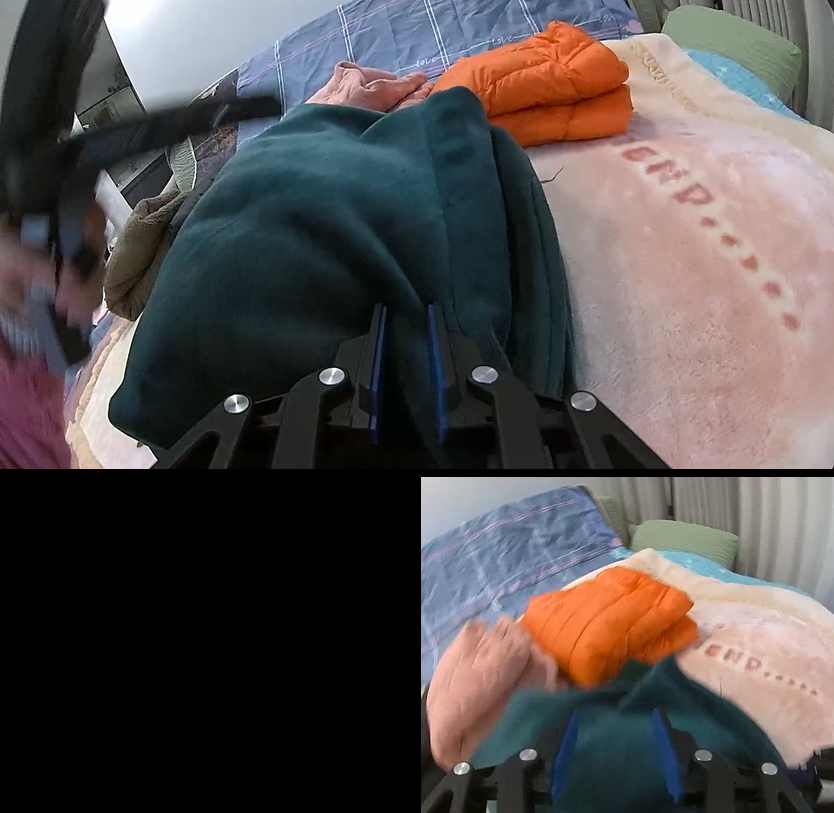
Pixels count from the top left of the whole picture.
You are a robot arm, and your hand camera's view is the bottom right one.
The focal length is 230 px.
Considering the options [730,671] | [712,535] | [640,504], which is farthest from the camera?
[640,504]

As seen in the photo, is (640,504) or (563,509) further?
(640,504)

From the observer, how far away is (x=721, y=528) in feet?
2.99

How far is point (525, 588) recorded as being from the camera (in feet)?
2.71

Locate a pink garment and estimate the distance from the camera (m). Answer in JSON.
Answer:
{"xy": [477, 675], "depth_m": 0.229}

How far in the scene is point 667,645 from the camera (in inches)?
12.75

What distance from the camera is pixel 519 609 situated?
0.80m

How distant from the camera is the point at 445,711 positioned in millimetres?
200

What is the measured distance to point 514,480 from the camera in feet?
2.78

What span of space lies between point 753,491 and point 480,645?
3.624 feet

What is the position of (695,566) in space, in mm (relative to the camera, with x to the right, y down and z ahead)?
(251, -289, 780)

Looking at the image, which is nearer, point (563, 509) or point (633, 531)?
point (563, 509)

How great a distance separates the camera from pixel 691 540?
2.856 feet

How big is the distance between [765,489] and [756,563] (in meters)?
0.38

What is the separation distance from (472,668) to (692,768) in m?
0.27

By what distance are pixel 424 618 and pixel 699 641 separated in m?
0.94

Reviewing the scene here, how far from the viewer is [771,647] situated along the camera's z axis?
0.32m

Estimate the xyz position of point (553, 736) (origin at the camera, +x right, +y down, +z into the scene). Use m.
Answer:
(-0.030, 0.038, 0.085)
